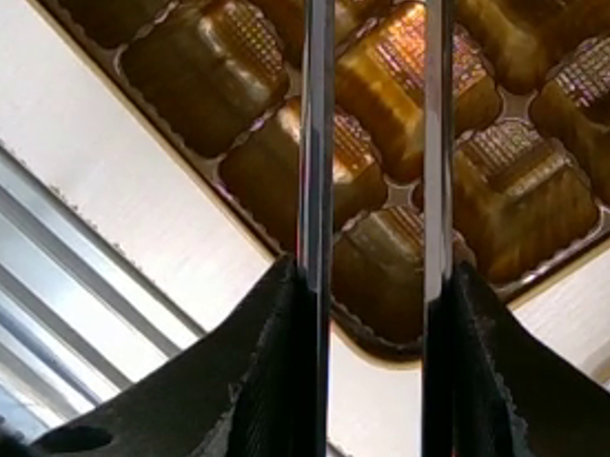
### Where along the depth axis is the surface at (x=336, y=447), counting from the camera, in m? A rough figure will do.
0.36 m

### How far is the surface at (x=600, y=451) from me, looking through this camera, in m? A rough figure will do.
0.07 m

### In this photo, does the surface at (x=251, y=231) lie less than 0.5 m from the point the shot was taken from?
yes

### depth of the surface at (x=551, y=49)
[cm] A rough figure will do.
25 cm

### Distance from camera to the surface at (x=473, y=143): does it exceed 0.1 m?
yes

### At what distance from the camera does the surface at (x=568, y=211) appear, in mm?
247 mm

